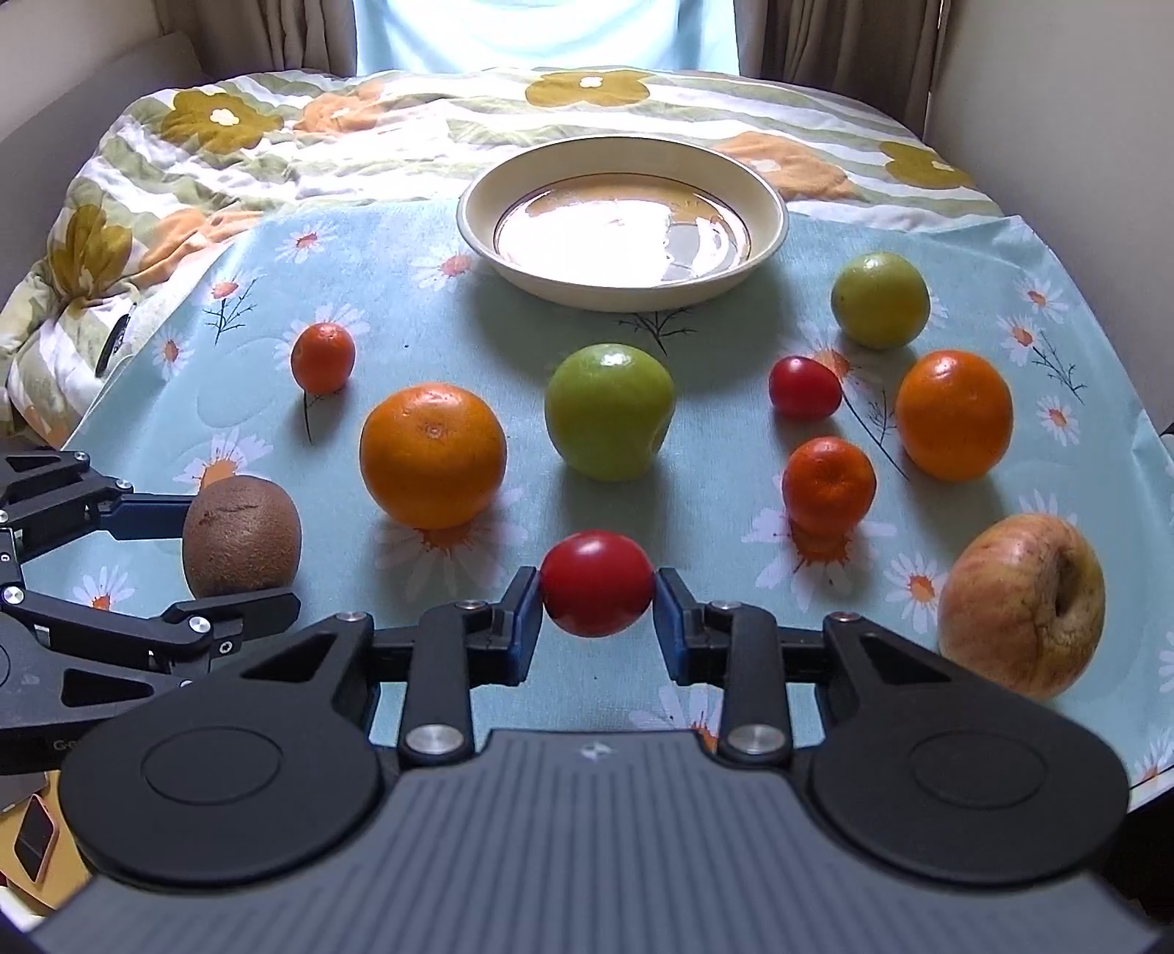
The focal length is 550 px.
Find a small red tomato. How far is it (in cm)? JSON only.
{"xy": [597, 583], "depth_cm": 13.2}
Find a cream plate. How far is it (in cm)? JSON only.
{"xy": [624, 293], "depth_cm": 25.5}
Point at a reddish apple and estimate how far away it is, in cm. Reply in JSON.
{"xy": [1021, 612], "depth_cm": 12.9}
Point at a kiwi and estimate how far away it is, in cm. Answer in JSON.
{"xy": [241, 536], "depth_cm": 16.3}
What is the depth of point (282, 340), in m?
0.292
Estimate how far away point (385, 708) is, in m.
0.167
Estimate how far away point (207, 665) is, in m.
0.117
